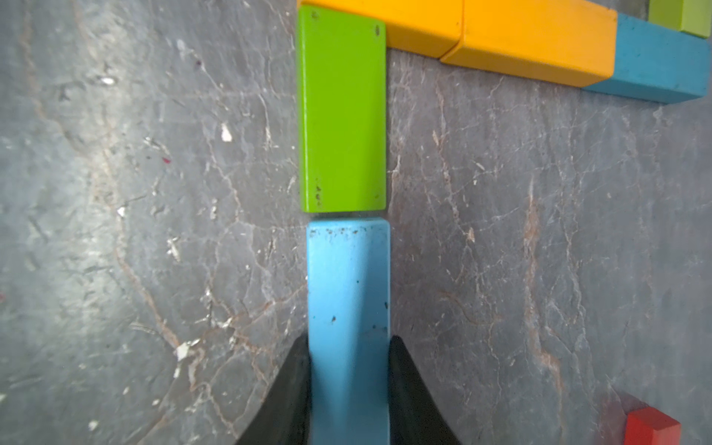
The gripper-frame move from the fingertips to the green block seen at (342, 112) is 0.4 cm left, 7.9 cm up and 2.7 cm forward.
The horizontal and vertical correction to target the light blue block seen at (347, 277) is 0.1 cm left and 3.3 cm up.
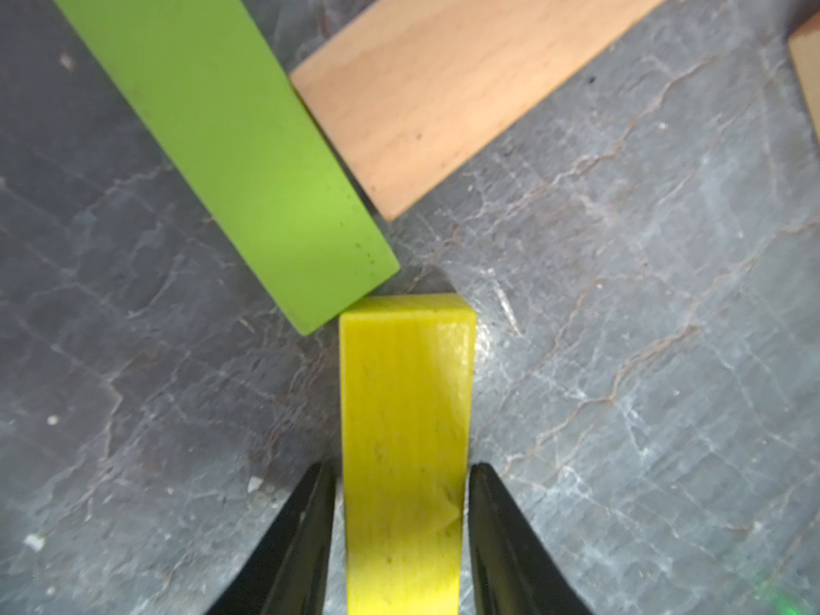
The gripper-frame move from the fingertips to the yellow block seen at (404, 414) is 0.2 cm right, 2.8 cm up and 0.5 cm back.
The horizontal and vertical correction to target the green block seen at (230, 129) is 2.9 cm left and 8.1 cm up.
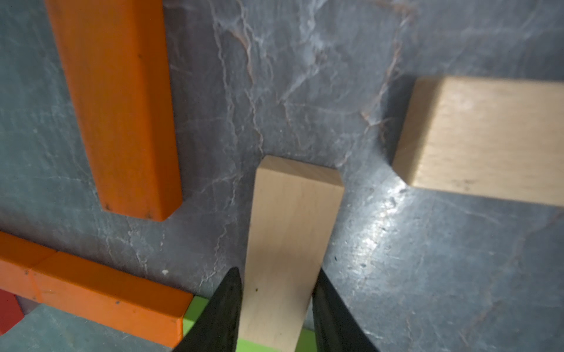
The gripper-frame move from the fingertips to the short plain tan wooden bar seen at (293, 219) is 0.5 cm right, 4.1 cm up and 0.6 cm back.
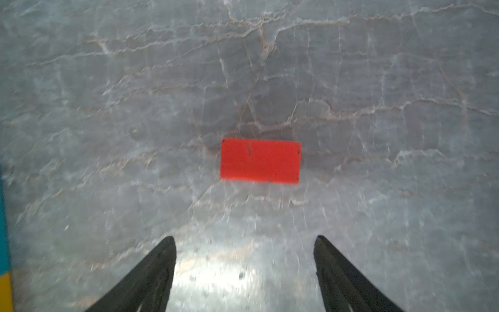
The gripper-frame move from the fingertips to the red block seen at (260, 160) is 1.1 cm right, 2.3 cm up and 5.3 cm forward.
